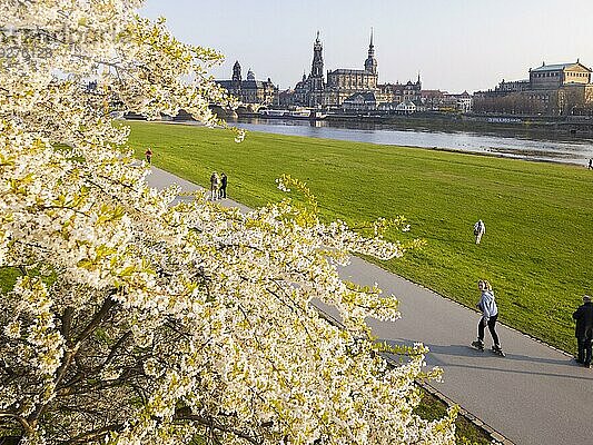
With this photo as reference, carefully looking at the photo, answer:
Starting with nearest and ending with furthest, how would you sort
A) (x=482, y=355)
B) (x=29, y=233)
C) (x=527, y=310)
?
(x=29, y=233) < (x=482, y=355) < (x=527, y=310)

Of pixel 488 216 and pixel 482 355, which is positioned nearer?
pixel 482 355

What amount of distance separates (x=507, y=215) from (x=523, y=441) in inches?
768

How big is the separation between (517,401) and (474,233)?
42.1 feet

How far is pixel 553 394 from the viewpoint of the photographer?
376 inches

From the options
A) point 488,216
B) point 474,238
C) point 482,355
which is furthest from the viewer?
point 488,216

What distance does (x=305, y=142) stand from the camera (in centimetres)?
6027

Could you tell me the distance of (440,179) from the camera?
1438 inches

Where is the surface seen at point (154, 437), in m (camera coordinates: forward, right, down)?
(4.07, -1.04, 1.57)

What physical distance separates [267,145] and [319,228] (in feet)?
164

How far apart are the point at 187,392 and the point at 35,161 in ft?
6.29

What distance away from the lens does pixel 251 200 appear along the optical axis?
24.7 meters

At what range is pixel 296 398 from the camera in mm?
3789

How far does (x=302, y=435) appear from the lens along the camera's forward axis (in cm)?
361

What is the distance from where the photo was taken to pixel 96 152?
5150 mm

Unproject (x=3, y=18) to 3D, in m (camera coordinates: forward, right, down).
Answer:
(4.30, -2.24, -1.57)

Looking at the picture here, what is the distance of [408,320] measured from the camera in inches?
491

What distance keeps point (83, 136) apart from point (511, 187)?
107 ft

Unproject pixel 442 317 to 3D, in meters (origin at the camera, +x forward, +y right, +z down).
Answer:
(12.83, 3.37, 2.20)

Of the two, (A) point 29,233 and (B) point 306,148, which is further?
(B) point 306,148

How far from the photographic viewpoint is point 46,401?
407 centimetres

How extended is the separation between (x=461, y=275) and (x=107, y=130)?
12.4 meters

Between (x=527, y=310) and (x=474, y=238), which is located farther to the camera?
(x=474, y=238)
